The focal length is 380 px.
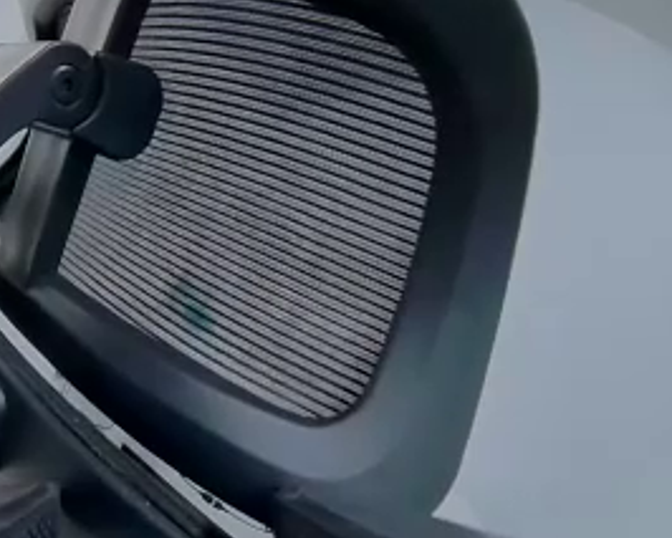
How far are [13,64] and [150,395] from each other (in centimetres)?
10.3

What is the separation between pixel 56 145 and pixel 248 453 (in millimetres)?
108

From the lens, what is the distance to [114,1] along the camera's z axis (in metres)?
0.102

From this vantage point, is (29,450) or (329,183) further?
(329,183)

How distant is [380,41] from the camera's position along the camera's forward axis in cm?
11.9

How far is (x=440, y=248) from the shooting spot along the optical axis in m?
0.117

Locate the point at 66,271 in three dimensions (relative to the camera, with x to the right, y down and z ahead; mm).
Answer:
(-82, -1, 99)

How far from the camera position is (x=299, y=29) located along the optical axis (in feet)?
0.381

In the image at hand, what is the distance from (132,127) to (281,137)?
0.046 metres

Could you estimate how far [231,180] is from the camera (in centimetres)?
11.2

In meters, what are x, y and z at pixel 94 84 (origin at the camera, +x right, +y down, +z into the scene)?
(-0.065, -0.058, 0.092)

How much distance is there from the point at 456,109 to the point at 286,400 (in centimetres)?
9.7

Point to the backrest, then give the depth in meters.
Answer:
[286, 198], 0.114 meters

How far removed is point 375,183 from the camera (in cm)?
11.8

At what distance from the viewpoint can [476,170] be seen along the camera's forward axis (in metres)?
0.117

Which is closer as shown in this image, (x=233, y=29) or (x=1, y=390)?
(x=1, y=390)

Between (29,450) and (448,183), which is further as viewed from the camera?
(448,183)

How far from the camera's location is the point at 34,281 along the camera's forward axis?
9.1 cm
